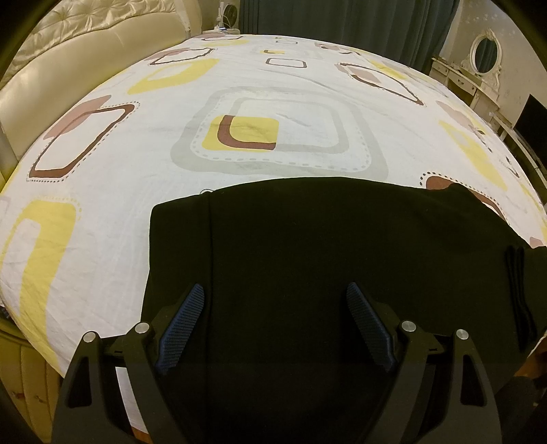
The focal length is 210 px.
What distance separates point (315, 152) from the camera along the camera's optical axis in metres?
0.21

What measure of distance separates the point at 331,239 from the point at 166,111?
0.30 m

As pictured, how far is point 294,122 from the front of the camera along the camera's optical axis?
0.24 metres

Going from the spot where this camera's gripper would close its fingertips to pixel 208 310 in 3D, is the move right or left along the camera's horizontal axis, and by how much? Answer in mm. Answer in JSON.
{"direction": "left", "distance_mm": 36}

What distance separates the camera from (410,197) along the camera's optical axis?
15.5 centimetres

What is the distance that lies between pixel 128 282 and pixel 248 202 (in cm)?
10.6

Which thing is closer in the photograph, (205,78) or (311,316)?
(311,316)

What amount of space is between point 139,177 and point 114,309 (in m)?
0.13

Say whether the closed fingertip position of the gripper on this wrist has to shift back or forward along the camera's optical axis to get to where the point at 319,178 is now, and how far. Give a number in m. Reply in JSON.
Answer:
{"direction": "forward", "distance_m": 0.024}

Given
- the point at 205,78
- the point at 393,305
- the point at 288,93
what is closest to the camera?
the point at 393,305

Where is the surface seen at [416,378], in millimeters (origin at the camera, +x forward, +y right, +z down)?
(40, 42, 45)

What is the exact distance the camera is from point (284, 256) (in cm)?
12.2

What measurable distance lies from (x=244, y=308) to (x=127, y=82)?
67.2 centimetres

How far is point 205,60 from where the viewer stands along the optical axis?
439mm

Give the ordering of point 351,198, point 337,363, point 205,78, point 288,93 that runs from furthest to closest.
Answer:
point 205,78 > point 288,93 > point 351,198 > point 337,363

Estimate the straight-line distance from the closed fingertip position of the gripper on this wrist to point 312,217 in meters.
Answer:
0.05

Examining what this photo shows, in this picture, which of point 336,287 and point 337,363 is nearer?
point 337,363

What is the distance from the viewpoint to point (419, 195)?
15.9cm

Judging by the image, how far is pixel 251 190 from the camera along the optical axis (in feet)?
0.47

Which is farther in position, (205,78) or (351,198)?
(205,78)

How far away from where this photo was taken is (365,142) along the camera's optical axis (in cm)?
22.9

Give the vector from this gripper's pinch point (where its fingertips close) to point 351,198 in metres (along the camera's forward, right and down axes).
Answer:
(0.016, 0.055, -0.056)

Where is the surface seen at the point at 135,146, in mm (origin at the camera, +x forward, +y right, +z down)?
(206, -176, -102)

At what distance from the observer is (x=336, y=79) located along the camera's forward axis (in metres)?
0.37

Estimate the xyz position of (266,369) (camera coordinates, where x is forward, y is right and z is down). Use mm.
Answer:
(90, -5, 72)

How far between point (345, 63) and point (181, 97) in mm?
561

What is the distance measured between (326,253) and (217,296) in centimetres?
6.8
